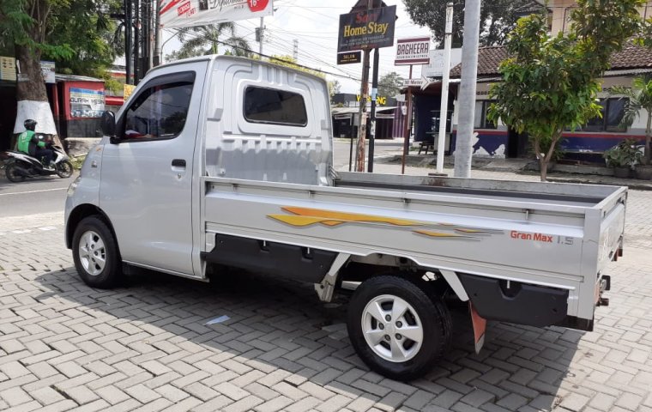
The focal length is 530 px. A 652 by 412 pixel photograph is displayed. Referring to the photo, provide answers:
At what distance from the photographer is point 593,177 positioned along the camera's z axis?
17656 mm

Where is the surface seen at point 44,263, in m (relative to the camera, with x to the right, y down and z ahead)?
(-3.35, 0.68, 6.34)

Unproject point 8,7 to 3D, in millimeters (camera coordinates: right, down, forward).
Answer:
(-7936, -4959, 13297)

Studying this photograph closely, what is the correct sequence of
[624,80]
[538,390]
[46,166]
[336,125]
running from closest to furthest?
[538,390]
[46,166]
[624,80]
[336,125]

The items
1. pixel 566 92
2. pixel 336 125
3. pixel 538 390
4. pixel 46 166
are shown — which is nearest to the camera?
pixel 538 390

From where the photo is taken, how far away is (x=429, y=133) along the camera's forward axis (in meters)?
23.9

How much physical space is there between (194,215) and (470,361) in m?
2.50

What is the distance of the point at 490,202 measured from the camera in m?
3.16

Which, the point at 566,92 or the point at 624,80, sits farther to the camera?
the point at 624,80

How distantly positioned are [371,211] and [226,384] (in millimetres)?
1490

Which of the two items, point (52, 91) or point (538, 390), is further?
point (52, 91)

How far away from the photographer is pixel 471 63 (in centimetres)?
790

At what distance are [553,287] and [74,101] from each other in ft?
66.8

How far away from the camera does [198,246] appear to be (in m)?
4.53

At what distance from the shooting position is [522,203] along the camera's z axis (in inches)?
120

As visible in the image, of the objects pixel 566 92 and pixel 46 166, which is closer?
pixel 566 92

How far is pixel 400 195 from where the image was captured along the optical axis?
346cm

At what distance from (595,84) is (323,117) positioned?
453cm

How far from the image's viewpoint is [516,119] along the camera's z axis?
8102 mm

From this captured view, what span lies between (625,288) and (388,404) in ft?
13.4

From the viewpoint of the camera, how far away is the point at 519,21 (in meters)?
8.06

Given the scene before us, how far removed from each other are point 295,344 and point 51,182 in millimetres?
12667

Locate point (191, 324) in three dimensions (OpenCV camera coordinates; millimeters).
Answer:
(-1141, 1010, 4527)
